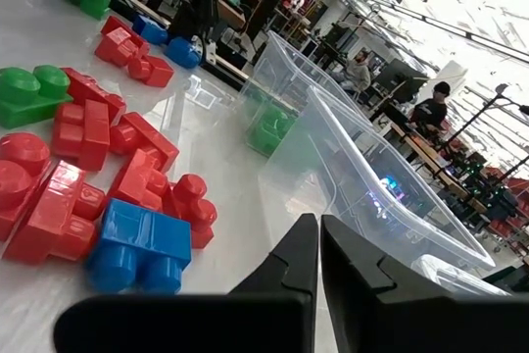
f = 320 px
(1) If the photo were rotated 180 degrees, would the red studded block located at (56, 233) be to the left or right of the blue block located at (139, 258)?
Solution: right
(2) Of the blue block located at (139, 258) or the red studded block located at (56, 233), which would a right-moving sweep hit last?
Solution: the blue block
